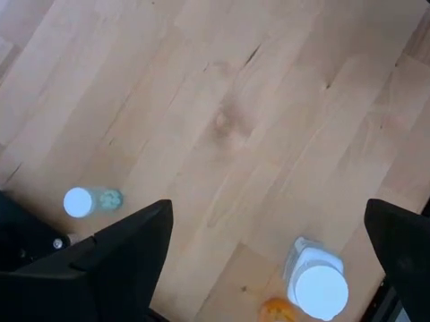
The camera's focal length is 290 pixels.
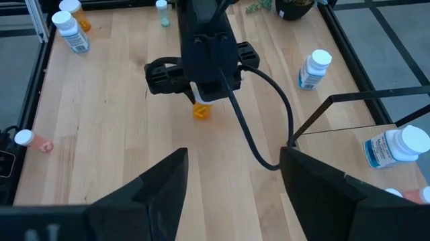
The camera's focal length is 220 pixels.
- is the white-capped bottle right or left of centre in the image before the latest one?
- Right
